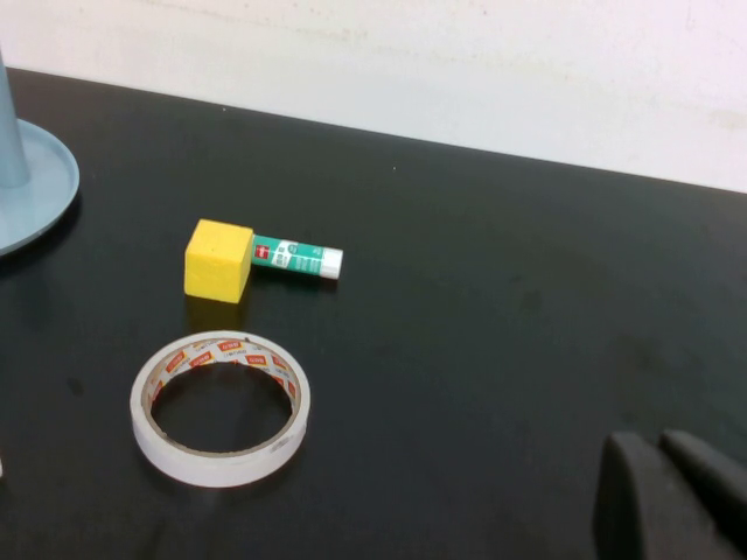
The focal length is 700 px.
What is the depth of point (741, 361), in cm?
49.7
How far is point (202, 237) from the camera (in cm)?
44.2
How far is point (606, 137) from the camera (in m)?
0.648
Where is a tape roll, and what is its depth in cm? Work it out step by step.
Position in the image: (195, 467)
Opposite edges: (131, 409), (309, 409)
Span in the image = 309 - 131 = 178 px
Real span ≈ 9.0 cm
Depth = focal length * real span / span in the image = 700 * 9.0 / 178 = 35.4 cm
